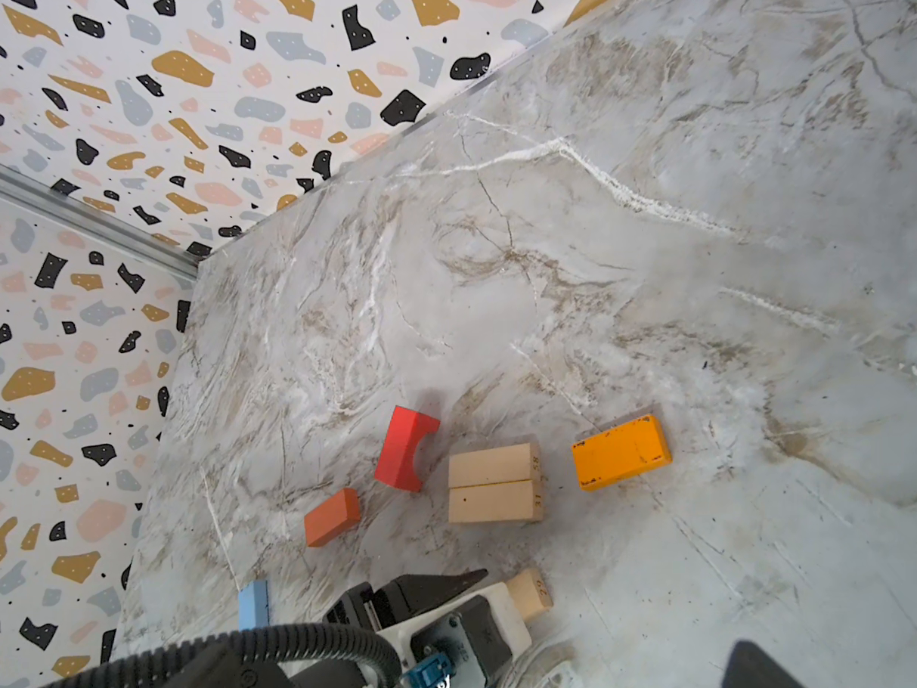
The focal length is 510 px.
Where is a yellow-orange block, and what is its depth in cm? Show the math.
Position in the image: (621, 451)
Edge pixels: (576, 468), (663, 437)
Span in pixels = sqrt((663 - 576)^2 + (468 - 437)^2) = 92 px
Actual span: about 5.8 cm
Distance from the camera = focal length * actual span / span in pixels = 510 * 5.8 / 92 = 32.2 cm
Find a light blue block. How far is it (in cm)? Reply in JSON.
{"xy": [253, 608], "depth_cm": 50.3}
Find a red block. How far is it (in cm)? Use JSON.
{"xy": [410, 426], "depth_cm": 41.7}
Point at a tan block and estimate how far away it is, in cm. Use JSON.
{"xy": [505, 464], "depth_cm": 36.9}
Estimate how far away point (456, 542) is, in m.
0.39
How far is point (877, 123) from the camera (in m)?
0.29
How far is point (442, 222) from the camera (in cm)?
51.0
